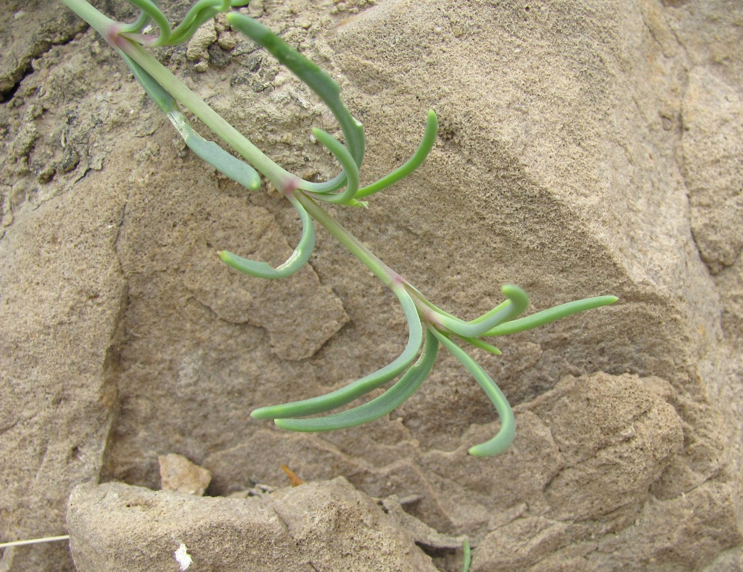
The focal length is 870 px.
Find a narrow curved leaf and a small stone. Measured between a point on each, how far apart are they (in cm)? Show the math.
Narrow curved leaf: pixel (359, 383), depth ≈ 17.4 cm
Small stone: pixel (183, 475), depth ≈ 23.3 cm
Gap across the image ≈ 5.7 cm
Depth gap = 23.3 - 17.4 = 5.9 cm
Total distance = √(gap across the image² + depth gap²) = √(5.7² + 5.9²) = 8.2 cm
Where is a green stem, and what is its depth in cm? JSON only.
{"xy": [349, 241], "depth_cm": 19.9}
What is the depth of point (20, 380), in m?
0.23
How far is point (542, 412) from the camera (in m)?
0.23
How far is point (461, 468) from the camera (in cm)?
23.2
